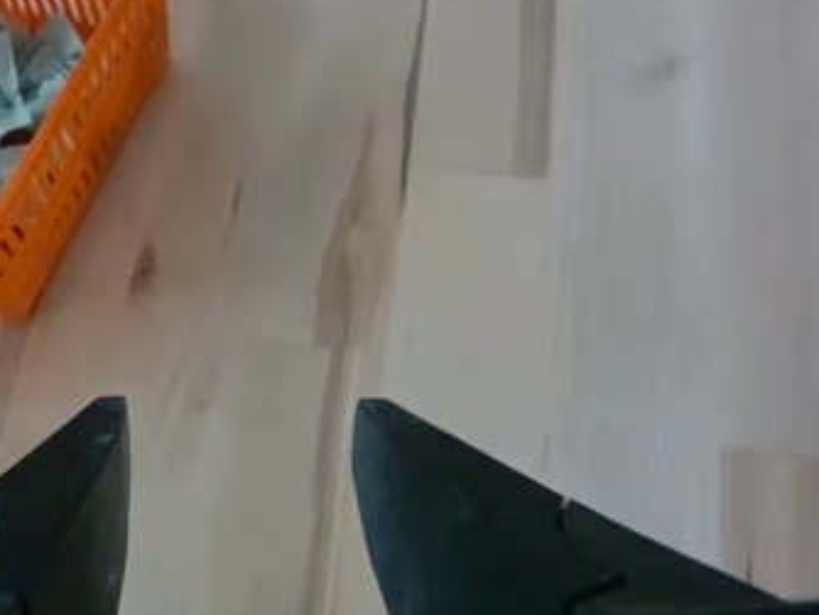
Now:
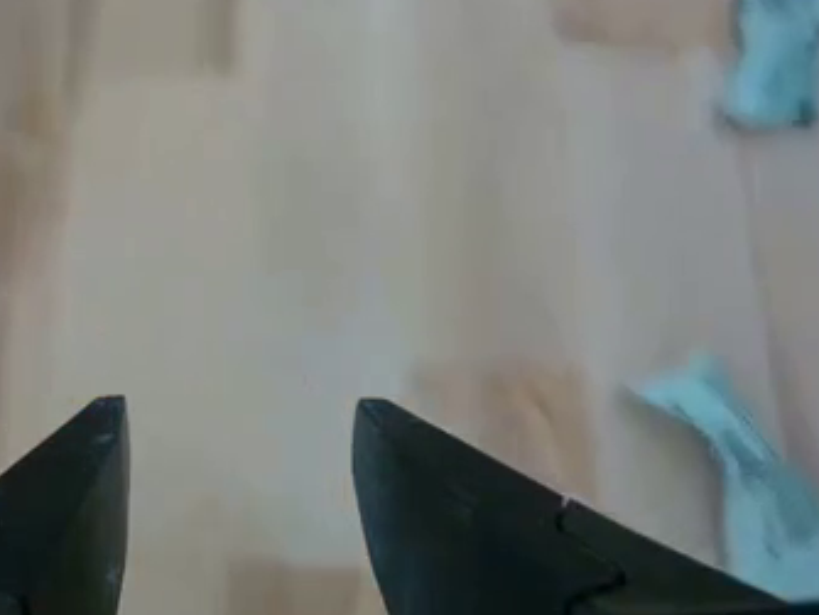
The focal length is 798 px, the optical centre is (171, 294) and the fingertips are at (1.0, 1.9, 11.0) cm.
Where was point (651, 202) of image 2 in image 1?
out of view
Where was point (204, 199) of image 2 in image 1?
[518, 284]
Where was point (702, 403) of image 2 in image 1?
out of view
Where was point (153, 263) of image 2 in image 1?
[470, 337]
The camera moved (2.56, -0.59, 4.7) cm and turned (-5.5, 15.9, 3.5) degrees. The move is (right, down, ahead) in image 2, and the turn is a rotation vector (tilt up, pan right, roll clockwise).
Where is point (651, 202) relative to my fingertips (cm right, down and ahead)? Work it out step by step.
In image 1: out of view, so can't triangulate
Depth: about 20.1 cm
Right of the camera = (x - centre x) * depth / focal length = (651 - 171) * 20.1 / 798 = 12.1 cm
Down from the camera = (y - centre y) * depth / focal length = (202 - 294) * 20.1 / 798 = -2.3 cm
Offset = (right, down, depth) - fingertips = (12.1, -2.3, 20.1) - (1.0, 1.9, 11.0) = (11.1, -4.2, 9.1) cm
Between the fingers? no
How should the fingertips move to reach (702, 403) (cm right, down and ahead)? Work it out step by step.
In image 1: out of view, so can't triangulate
Depth: about 17.4 cm
Right of the camera = (x - centre x) * depth / focal length = (702 - 171) * 17.4 / 798 = 11.6 cm
Down from the camera = (y - centre y) * depth / focal length = (403 - 294) * 17.4 / 798 = 2.4 cm
Offset = (right, down, depth) - fingertips = (11.6, 2.4, 17.4) - (1.0, 1.9, 11.0) = (10.6, 0.5, 6.4) cm
Between the fingers? no
